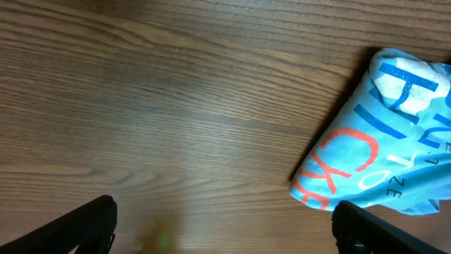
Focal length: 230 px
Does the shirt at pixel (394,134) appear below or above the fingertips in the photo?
above
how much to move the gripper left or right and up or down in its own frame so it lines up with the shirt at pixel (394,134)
right by 0.173 m; down by 0.036 m
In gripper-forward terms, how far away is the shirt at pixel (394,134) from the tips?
around 0.135 m
